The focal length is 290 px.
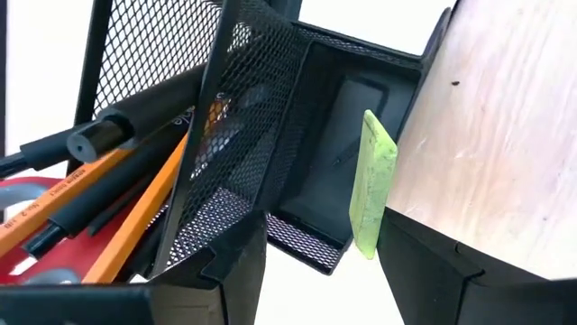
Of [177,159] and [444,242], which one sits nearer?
[444,242]

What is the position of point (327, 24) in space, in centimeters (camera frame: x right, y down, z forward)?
(2.1, -8.0, 16.5)

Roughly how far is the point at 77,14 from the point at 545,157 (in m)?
0.349

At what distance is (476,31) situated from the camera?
5.42 inches

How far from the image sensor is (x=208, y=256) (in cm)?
6.8

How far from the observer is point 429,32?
0.146 meters

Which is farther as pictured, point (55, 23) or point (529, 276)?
point (55, 23)

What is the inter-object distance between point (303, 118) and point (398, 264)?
0.337 ft

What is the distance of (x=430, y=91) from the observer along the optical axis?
148mm

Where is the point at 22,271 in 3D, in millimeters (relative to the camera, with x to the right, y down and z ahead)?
(-84, 33, 91)

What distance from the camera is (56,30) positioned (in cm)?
26.4

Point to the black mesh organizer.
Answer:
(306, 154)

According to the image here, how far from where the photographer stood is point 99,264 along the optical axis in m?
0.087

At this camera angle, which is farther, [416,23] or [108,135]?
[416,23]

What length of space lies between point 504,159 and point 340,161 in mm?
80

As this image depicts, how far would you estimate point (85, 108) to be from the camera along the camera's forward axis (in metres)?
0.107

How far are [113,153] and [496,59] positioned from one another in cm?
17.1

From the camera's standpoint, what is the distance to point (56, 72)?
271 millimetres
